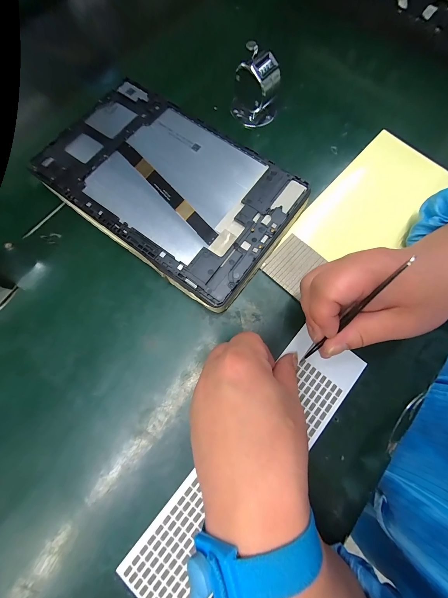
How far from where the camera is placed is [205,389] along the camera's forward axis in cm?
15.4

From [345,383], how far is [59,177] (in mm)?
331

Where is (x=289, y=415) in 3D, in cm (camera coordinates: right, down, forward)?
(3.8, 6.8, 14.1)

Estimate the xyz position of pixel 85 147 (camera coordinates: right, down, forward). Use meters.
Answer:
(-0.140, -0.153, 0.245)

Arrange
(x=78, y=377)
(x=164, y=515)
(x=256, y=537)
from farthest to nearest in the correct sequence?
(x=78, y=377), (x=164, y=515), (x=256, y=537)

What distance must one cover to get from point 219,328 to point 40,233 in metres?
0.208

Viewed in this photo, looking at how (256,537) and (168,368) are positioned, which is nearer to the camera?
(256,537)

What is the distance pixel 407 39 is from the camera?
0.316 metres

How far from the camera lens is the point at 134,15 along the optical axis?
0.804 m

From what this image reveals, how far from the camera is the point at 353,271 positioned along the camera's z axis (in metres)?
0.153

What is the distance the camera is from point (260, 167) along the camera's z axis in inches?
9.66

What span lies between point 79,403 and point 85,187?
7.89 inches

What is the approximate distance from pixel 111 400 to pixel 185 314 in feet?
0.321

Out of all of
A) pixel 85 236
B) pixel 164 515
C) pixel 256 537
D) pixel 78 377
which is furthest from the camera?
pixel 85 236

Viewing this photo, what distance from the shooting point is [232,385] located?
0.143 m

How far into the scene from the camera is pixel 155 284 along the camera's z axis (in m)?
0.236

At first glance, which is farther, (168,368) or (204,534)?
(168,368)

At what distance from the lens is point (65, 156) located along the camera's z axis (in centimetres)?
24.3

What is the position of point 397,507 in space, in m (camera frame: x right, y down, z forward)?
(0.135, 0.162, 0.188)

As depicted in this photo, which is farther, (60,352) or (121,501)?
(60,352)

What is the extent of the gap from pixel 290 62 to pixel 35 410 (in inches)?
24.85

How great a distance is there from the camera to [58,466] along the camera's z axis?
197 mm

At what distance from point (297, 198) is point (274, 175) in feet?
0.105
